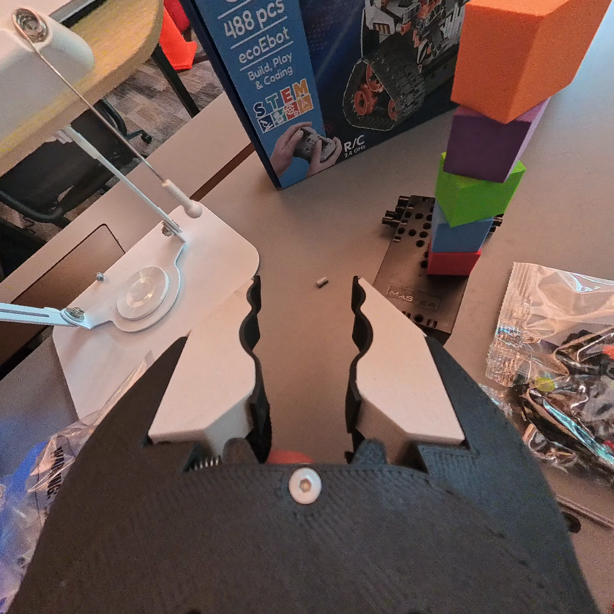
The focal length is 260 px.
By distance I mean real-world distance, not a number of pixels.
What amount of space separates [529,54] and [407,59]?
190 millimetres

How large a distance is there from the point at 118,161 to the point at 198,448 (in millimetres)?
1403

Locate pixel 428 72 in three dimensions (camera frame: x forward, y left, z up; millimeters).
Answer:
(223, -105, 203)

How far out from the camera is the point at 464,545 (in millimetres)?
42

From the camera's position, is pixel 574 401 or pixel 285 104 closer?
pixel 574 401

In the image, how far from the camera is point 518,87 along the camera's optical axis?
3.06 inches

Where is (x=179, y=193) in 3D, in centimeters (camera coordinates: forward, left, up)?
(15.0, 7.4, 6.6)

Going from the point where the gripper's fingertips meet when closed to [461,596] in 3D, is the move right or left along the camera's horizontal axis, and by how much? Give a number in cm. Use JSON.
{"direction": "right", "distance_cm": 2.2}

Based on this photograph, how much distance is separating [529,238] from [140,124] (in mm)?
2969

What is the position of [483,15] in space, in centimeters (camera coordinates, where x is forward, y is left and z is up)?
(7.4, -5.1, 8.4)

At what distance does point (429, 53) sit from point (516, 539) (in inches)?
11.97

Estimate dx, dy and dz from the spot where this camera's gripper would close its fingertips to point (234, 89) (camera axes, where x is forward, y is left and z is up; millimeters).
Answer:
(42, 54, 148)

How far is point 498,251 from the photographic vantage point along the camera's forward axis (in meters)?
0.193

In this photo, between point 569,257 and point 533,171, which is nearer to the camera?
point 569,257

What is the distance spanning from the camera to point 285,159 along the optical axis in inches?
10.06

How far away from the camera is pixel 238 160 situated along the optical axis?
0.334 meters

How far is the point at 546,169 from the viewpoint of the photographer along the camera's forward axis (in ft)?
0.684

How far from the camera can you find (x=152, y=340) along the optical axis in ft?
0.818

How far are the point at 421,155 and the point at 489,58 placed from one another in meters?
0.194

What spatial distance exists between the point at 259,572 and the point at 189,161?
44.0 centimetres

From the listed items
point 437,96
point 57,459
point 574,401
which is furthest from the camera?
point 437,96

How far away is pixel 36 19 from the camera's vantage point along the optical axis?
0.107 metres

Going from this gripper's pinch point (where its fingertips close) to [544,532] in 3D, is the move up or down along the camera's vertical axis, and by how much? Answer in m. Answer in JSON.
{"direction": "down", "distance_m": 0.056}

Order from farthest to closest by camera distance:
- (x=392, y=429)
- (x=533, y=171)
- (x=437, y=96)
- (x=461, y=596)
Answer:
(x=437, y=96), (x=533, y=171), (x=392, y=429), (x=461, y=596)

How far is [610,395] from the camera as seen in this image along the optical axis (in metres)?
0.137

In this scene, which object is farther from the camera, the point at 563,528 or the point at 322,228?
the point at 322,228

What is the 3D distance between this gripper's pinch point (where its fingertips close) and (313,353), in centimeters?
7.3
